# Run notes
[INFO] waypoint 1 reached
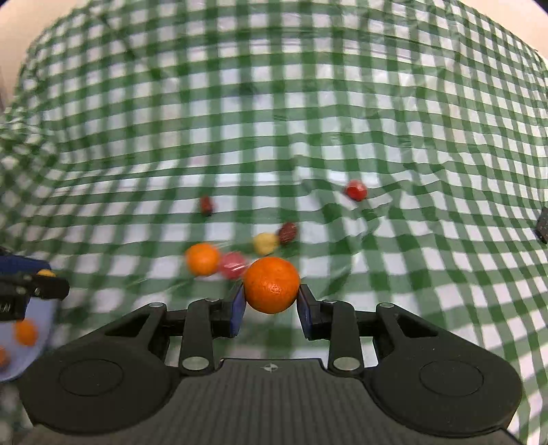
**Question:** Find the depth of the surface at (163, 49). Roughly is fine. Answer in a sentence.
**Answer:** It's about 39 cm away.

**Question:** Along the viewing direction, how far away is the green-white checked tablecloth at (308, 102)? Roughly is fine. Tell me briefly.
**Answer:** Around 45 cm.

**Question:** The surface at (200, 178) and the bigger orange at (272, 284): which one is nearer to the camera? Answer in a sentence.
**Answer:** Pretty sure it's the bigger orange at (272, 284).

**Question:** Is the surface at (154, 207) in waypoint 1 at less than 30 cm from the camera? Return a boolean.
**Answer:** false

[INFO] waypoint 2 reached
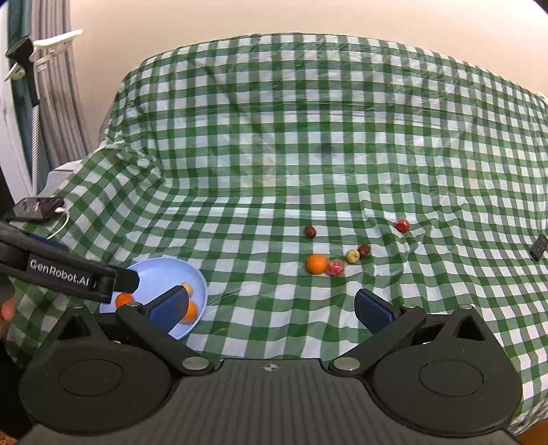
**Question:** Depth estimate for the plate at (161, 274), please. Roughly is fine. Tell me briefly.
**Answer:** Roughly 46 cm.

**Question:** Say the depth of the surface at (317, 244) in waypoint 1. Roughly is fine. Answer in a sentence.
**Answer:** It's about 31 cm away.

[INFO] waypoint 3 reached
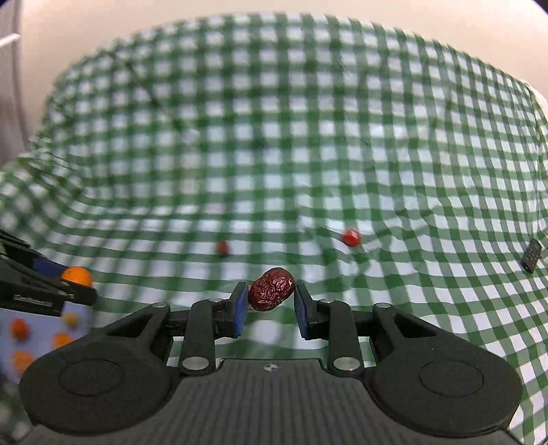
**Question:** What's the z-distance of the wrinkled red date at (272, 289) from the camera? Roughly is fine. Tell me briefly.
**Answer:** Looks like 14 cm.

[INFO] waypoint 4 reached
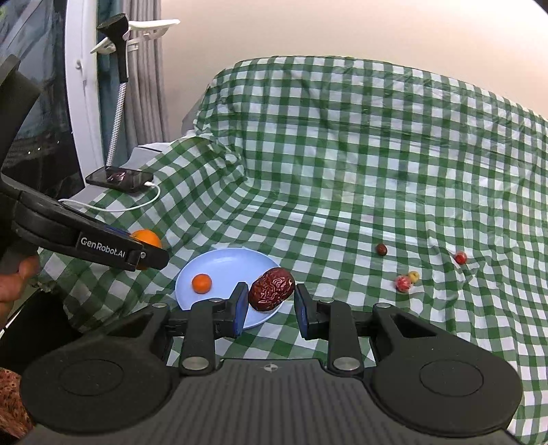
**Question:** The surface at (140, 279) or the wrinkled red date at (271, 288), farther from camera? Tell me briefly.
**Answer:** Probably the surface at (140, 279).

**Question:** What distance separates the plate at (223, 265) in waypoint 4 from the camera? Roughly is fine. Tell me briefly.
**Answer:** Roughly 51 cm from the viewpoint.

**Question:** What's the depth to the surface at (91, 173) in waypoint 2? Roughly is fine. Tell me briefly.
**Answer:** Roughly 50 cm from the viewpoint.

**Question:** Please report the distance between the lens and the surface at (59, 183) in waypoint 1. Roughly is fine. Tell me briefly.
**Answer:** Approximately 42 cm.

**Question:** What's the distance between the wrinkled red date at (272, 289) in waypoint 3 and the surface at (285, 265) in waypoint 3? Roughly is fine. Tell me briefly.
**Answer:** roughly 26 cm

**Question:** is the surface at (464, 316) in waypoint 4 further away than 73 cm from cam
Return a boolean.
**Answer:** false

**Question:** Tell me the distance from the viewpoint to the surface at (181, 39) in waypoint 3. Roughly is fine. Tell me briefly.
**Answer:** Close to 45 cm.

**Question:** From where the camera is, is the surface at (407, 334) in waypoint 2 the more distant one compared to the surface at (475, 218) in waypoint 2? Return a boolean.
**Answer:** false

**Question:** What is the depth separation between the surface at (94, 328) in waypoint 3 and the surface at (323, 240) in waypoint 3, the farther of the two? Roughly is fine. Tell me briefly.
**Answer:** About 15 cm further away.

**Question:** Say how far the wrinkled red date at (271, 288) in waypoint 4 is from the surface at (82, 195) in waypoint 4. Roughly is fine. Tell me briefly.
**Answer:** Best guess: 49 cm.

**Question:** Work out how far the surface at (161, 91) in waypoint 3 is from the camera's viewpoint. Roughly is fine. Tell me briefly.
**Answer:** Roughly 50 cm from the viewpoint.

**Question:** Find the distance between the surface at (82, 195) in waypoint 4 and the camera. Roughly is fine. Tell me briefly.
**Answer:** Roughly 42 cm from the viewpoint.

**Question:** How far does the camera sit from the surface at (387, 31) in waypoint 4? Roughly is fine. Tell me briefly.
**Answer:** 61 cm.

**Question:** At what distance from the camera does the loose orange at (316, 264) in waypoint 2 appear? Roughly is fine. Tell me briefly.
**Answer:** 46 cm from the camera.

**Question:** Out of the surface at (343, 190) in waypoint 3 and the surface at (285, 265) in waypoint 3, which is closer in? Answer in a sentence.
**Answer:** The surface at (285, 265) in waypoint 3 is closest.

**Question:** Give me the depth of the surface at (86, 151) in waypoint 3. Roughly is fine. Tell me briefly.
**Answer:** 51 cm or so.

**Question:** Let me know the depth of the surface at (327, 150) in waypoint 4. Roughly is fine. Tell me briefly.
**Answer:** Depth: 71 cm.

